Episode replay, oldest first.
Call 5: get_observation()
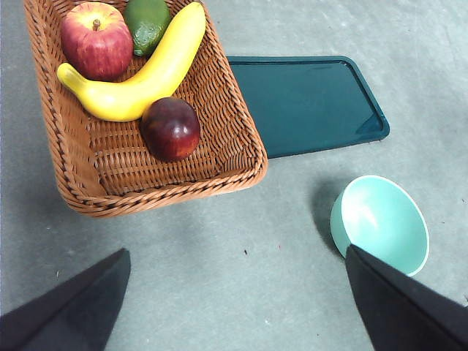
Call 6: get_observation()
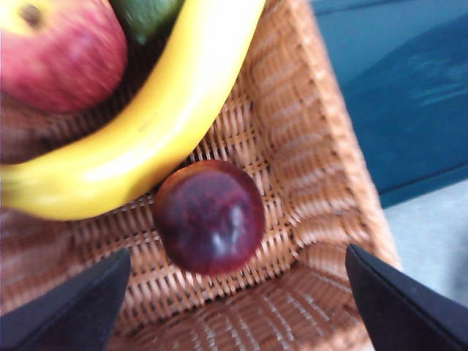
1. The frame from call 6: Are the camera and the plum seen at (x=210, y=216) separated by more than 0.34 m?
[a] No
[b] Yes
a
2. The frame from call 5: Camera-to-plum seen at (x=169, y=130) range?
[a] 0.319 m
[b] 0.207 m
a
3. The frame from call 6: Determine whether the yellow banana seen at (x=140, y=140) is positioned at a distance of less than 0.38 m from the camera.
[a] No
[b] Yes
b
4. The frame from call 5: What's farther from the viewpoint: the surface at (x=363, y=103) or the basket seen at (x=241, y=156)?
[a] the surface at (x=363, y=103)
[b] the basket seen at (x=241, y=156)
a
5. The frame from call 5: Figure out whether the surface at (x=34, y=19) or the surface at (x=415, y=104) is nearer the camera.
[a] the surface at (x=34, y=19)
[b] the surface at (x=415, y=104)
a
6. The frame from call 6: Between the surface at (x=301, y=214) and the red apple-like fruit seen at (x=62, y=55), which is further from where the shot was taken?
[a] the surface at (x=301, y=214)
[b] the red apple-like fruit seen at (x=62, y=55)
a
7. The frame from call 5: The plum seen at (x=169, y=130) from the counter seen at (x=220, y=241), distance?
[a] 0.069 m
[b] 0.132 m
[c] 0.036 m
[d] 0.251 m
b
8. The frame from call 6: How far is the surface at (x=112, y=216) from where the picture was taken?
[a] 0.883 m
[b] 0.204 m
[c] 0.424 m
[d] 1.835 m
b
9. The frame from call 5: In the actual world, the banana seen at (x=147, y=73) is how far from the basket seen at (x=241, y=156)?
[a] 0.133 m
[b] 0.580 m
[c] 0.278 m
a
